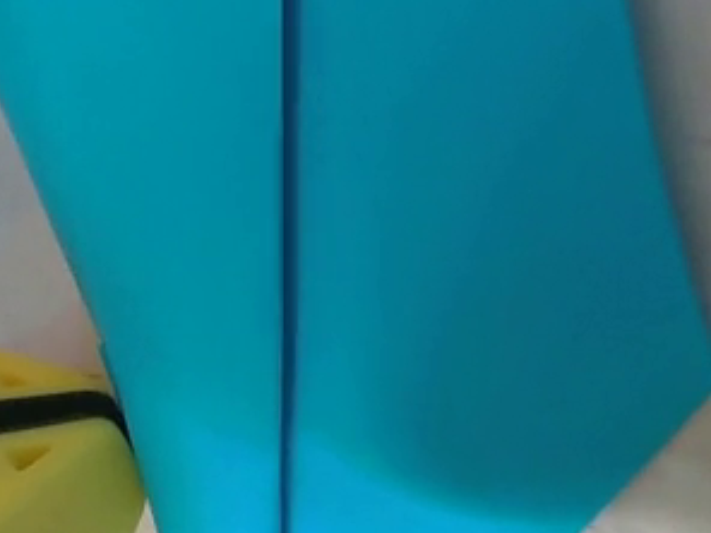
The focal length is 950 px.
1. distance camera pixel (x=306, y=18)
Close to 3.5 inches.
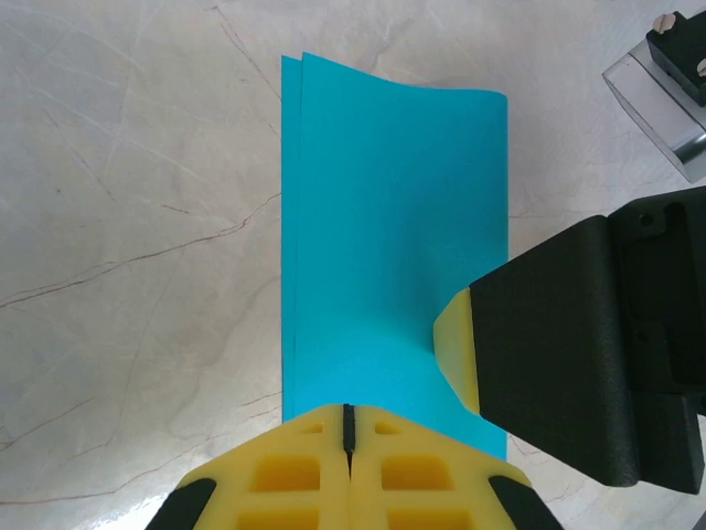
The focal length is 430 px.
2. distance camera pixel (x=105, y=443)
Close to 4.0 inches.
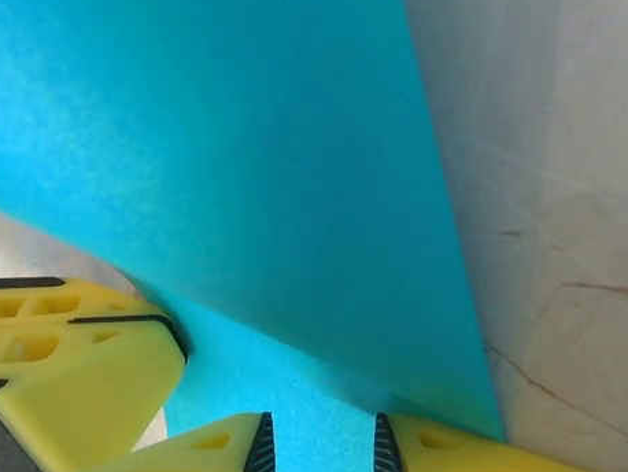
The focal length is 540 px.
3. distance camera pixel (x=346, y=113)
Close to 2.7 inches.
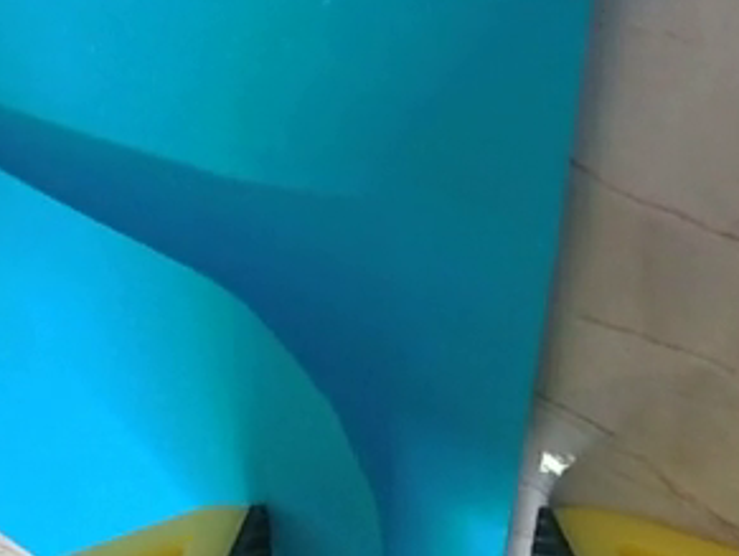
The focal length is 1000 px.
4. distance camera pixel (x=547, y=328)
Close to 3.2 inches.
